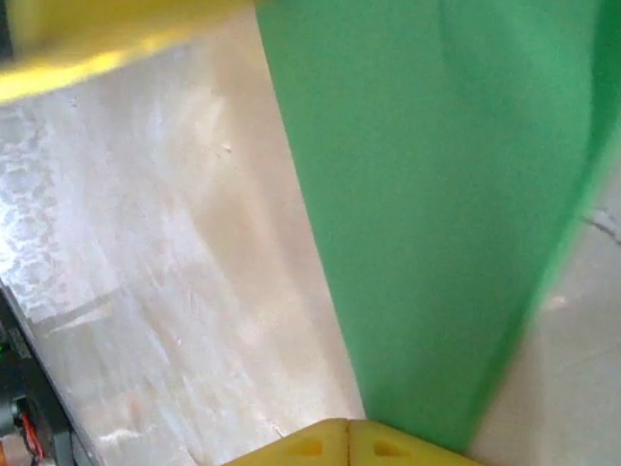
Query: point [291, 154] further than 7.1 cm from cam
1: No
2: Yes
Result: 2: Yes
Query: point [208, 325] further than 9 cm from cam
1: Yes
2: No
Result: 1: Yes
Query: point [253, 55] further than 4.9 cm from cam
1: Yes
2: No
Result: 1: Yes
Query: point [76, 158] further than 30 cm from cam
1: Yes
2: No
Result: 2: No
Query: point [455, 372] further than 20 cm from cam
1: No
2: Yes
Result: 1: No
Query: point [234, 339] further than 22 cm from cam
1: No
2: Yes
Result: 1: No
